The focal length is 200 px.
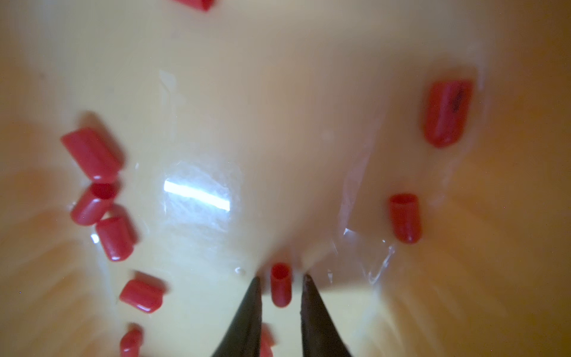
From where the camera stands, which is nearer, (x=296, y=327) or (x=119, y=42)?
(x=119, y=42)

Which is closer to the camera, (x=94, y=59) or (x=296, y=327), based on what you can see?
(x=94, y=59)

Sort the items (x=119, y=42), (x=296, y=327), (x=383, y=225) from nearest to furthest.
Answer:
(x=119, y=42)
(x=383, y=225)
(x=296, y=327)

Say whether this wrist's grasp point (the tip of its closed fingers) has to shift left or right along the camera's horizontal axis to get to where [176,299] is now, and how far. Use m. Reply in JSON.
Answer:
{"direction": "left", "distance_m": 0.053}

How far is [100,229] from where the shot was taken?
82 mm

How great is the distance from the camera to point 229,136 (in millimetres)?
70

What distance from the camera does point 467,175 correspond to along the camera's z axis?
6.7 centimetres

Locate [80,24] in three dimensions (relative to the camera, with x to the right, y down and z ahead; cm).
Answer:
(-5.8, -4.1, 5.9)

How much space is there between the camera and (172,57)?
0.061 meters

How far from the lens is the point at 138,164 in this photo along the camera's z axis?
0.246ft

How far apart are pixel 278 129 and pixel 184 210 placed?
4.9 cm

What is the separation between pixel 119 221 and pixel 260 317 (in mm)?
69

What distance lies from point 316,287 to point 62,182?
106 millimetres

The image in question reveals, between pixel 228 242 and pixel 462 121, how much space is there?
0.093m

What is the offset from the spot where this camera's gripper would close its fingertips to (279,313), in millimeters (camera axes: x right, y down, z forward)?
(-1, 15, 7)

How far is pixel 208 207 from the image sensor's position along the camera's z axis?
0.081 metres

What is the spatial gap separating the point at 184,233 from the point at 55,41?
7.1 cm

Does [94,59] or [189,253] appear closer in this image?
[94,59]

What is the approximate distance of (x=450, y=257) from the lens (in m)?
0.071

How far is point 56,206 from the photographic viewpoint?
2.99 inches

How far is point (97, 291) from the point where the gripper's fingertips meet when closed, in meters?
0.090

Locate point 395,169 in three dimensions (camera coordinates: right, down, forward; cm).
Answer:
(4.2, -0.2, 7.3)

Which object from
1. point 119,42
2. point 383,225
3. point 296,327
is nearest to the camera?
point 119,42

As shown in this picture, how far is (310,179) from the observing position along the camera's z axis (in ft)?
0.246

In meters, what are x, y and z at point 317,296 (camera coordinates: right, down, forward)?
(0.015, 0.045, 0.080)

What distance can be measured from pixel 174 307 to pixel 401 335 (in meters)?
0.108

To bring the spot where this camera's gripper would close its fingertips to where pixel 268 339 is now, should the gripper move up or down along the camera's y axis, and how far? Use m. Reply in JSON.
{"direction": "down", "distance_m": 0.034}
